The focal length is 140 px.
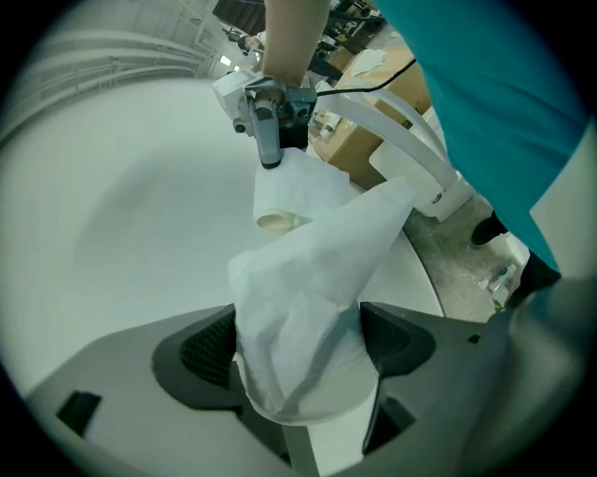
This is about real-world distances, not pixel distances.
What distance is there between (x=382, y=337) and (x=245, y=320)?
7.1 centimetres

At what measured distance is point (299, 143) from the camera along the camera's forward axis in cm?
21.8

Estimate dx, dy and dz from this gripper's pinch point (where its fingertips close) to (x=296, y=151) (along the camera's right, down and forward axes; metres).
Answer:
(-0.013, -0.191, 0.092)

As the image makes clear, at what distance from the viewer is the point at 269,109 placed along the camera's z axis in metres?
0.14

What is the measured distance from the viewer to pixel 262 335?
6.1 cm

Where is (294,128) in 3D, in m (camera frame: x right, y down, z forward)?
(-0.008, -0.177, 0.192)

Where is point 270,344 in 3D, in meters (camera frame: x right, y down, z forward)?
(-0.015, 0.055, 0.062)

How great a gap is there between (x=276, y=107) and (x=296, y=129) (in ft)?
0.16

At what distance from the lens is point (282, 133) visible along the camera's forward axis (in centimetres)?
19.3

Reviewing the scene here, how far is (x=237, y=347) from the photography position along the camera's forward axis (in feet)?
0.21

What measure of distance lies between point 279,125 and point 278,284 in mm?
226

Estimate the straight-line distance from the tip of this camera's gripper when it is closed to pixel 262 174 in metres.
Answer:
0.17

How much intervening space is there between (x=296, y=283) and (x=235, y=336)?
0.05m

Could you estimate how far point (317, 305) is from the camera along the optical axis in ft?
0.22

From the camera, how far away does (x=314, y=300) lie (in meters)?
0.07

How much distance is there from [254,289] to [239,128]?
25.5 centimetres

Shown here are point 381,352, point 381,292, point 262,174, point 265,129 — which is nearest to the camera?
point 381,352

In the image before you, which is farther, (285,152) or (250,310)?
(285,152)

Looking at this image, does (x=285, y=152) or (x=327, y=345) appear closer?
(x=327, y=345)

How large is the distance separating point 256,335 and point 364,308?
6.3 cm

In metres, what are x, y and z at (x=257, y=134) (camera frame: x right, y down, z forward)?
(-0.051, -0.128, 0.148)

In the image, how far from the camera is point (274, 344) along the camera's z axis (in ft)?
0.20

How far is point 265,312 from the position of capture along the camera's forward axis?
2.57 inches

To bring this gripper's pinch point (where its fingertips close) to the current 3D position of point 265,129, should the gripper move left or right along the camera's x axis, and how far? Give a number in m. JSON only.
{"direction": "left", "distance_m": 0.050}

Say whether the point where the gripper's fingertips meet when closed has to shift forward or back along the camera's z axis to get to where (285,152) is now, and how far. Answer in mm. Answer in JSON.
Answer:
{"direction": "forward", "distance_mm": 88}

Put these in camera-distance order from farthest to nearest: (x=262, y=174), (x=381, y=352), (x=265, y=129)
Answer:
(x=262, y=174) → (x=265, y=129) → (x=381, y=352)

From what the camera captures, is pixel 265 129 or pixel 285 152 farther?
pixel 285 152
